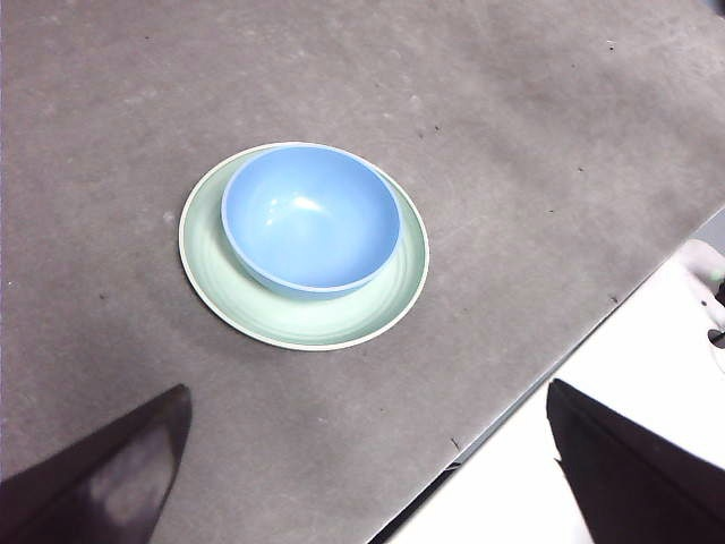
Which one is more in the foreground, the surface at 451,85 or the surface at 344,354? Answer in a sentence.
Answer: The surface at 344,354 is in front.
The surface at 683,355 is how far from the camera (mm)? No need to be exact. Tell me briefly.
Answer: About 467 millimeters.
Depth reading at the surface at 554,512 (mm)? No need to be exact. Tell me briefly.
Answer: About 371 millimeters from the camera.
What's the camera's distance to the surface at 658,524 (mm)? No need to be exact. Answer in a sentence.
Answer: The depth is 82 millimeters.
